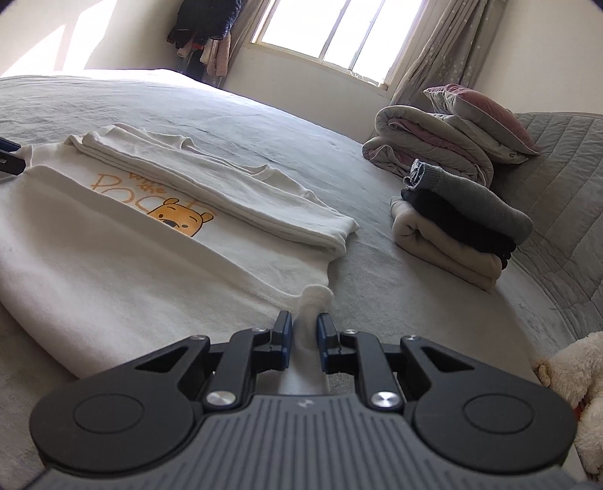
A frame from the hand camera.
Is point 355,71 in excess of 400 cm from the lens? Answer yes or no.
no
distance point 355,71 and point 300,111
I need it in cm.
67.7
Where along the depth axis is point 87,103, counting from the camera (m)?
0.427
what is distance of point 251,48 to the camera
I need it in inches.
84.8
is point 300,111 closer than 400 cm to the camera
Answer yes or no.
yes
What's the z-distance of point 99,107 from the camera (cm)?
42.2
